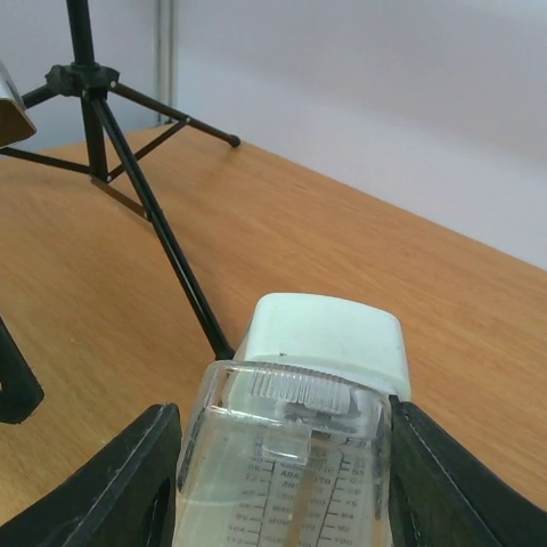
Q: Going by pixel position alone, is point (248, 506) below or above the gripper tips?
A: below
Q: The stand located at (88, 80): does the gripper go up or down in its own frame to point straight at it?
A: up
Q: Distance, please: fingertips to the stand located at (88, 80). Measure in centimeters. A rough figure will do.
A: 42 centimeters
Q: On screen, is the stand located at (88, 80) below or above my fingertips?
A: above
